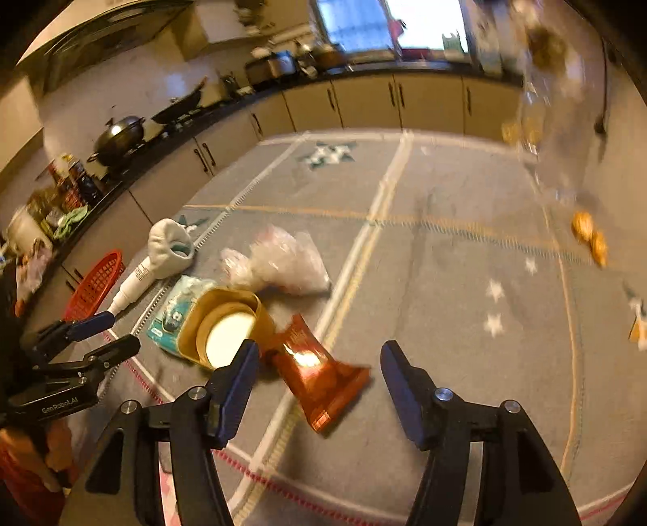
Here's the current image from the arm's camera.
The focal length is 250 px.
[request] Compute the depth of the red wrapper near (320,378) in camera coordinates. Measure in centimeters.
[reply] About 13.7 cm from the camera.
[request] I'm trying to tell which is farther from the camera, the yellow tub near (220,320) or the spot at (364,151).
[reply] I'd go with the spot at (364,151).
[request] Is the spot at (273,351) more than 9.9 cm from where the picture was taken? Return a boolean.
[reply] True
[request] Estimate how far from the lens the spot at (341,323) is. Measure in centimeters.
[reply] 18.1 cm from the camera.
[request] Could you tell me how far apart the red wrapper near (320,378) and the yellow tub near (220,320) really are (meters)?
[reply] Estimated: 0.106 m.
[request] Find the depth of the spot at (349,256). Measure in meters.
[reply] Depth: 0.221 m.
